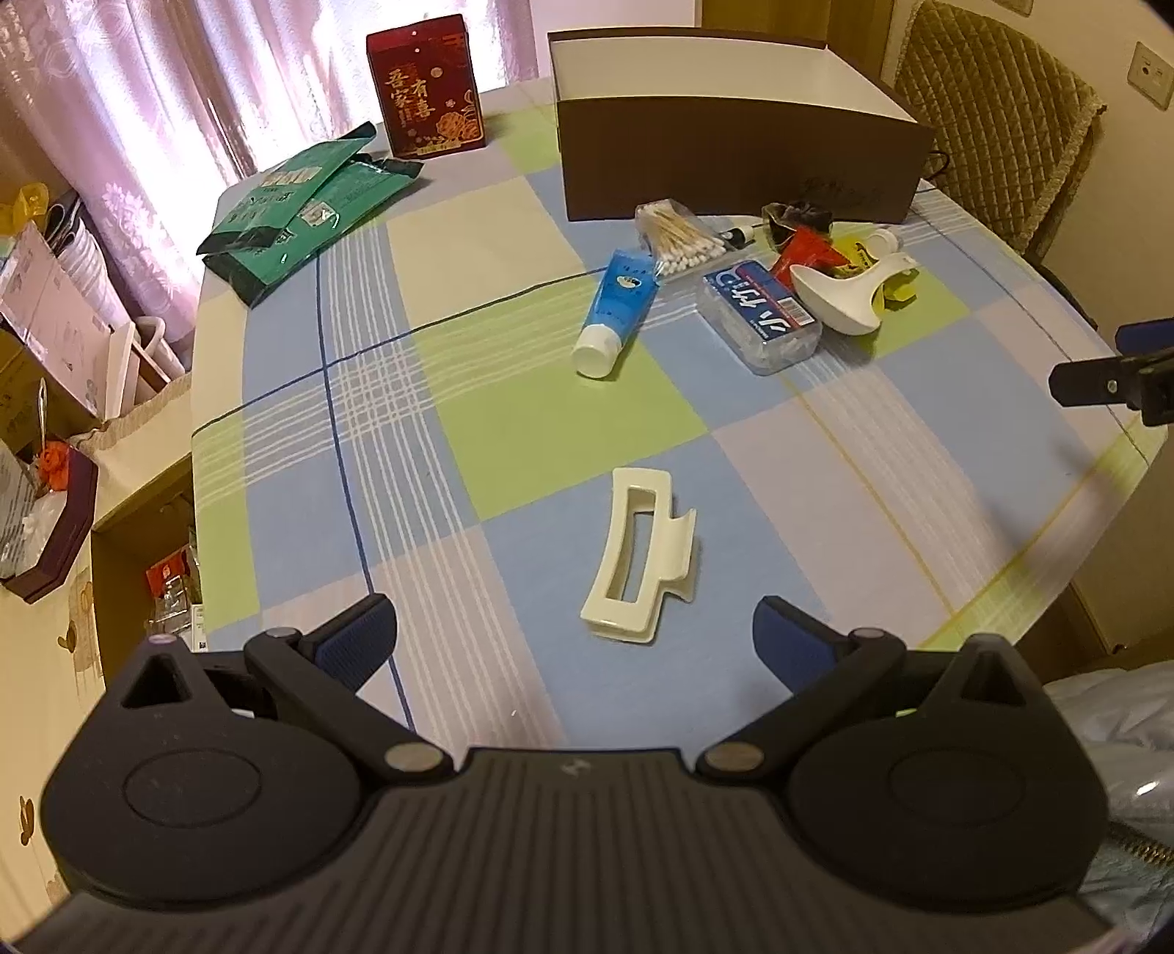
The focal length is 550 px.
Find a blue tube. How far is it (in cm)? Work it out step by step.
Pixel: (625, 293)
Edge pixels: (591, 304), (638, 324)
Size in pixels = √((638 - 591)² + (324 - 304)²) = 51 px
Physical size ≈ 3.4 cm
Distance = focal length × physical size / size in pixels = 550 × 3.4 / 51 = 36.7 cm
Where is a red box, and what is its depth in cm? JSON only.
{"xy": [422, 67], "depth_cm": 43.4}
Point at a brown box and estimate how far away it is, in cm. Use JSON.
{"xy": [723, 124], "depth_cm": 35.9}
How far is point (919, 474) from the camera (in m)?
0.295
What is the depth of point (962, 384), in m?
0.329
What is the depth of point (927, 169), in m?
0.788
